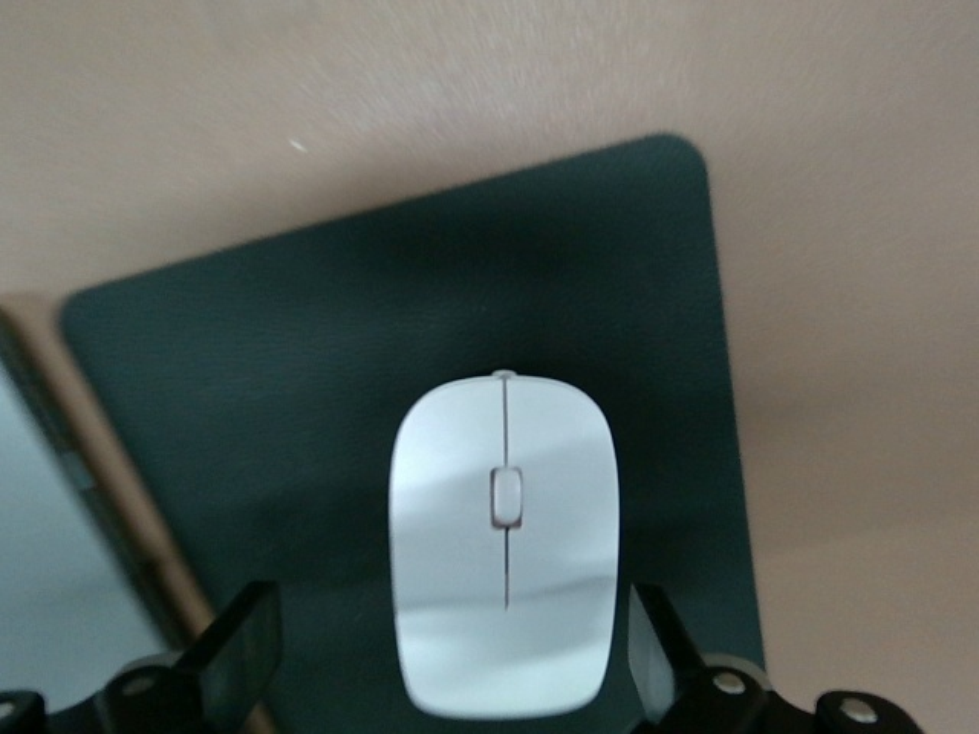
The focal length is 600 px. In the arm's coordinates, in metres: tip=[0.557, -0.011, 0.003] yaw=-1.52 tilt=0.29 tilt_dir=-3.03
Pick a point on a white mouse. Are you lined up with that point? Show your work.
White mouse: at (504, 543)
Spot straight below the gripper: (457, 597)
Offset right in the image ≈ 0.013 m
Offset up in the image ≈ 0.023 m
Image right, in the arm's axes = (cos(yaw), sin(yaw)) = (cos(-1.52), sin(-1.52)) = (0.051, -0.999)
Image up, in the arm's axes = (-sin(yaw), cos(yaw)) = (0.999, 0.051)
Move = offset right × image right + offset up × image up = 0.013 × (0.051, -0.999) + 0.023 × (0.999, 0.051) = (0.024, -0.012) m
Target = tip + move = (0.557, -0.011) + (0.024, -0.012) = (0.581, -0.023) m
Distance to move = √(0.024² + (-0.012)²) = 0.027 m
Lined up (within 0.02 m)? 0.027 ≥ 0.02, so no
